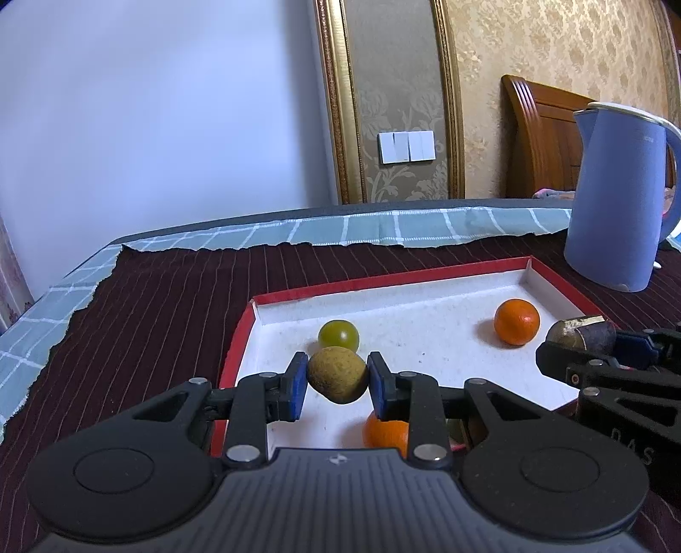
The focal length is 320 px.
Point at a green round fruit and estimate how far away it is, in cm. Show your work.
Location: (339, 335)
Endpoints: (319, 331), (359, 337)
Span in pixels = √((359 − 319)² + (337 − 331)²) = 40 px
Real span ≈ 3.3 cm
Depth = focal length × real span / span in pixels = 320 × 3.3 / 40 = 26.4 cm
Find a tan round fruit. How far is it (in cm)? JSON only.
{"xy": [337, 380], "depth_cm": 13.2}
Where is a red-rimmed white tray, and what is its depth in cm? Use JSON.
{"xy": [553, 283], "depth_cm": 27.8}
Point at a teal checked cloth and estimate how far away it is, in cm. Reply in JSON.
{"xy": [298, 232], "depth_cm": 53.7}
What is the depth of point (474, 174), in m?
0.962
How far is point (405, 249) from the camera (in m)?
0.431
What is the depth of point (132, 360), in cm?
28.1
